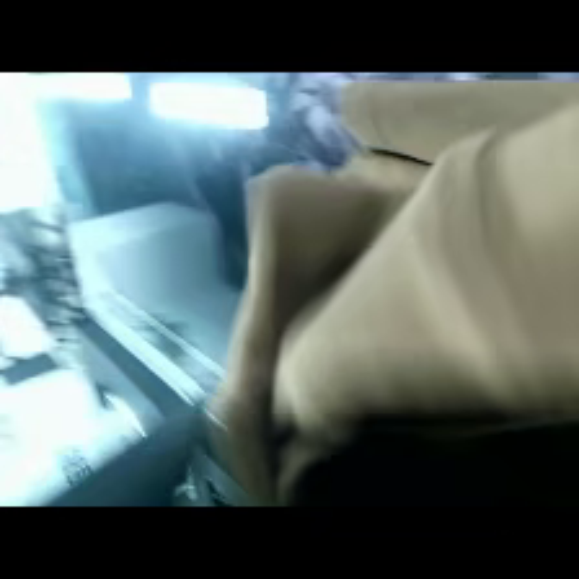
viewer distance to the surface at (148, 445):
12.3 centimetres
